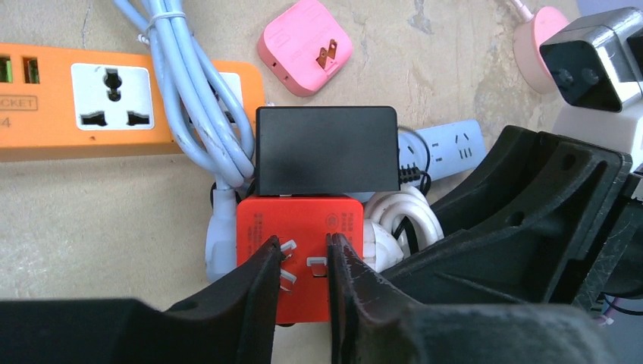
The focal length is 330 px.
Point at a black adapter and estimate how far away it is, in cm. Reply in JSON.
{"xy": [327, 145], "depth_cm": 16.0}
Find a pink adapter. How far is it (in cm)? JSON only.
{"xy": [304, 45], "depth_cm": 23.7}
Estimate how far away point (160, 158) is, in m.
0.198
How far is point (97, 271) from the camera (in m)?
0.177
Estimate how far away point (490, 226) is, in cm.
15.4
